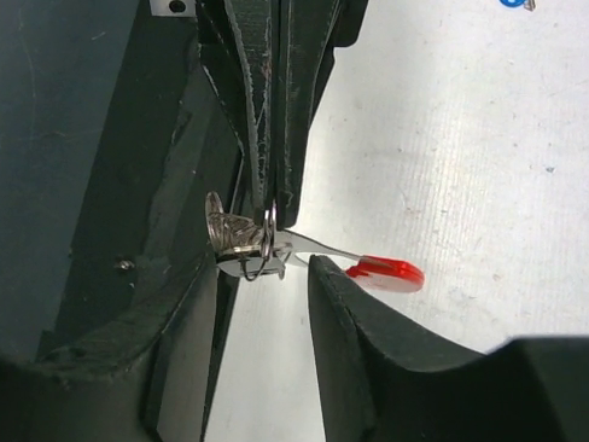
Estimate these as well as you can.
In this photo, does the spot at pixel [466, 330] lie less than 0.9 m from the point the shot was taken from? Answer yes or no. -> Yes
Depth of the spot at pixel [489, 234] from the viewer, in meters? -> Approximately 0.370 m.
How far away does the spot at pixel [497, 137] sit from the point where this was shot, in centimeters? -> Maybe 38.2 cm.
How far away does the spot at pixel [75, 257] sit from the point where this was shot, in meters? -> 0.410 m from the camera.
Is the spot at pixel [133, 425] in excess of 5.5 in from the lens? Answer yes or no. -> No
